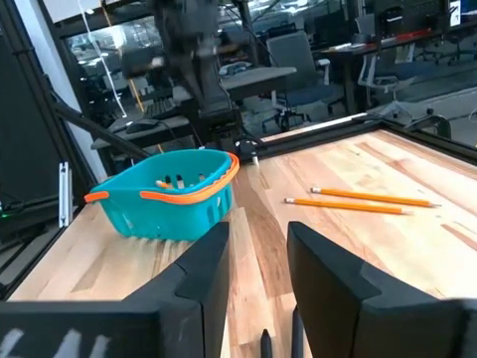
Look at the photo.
- estimated width of the teal basket (mm): 226
- depth of the teal basket (mm): 438
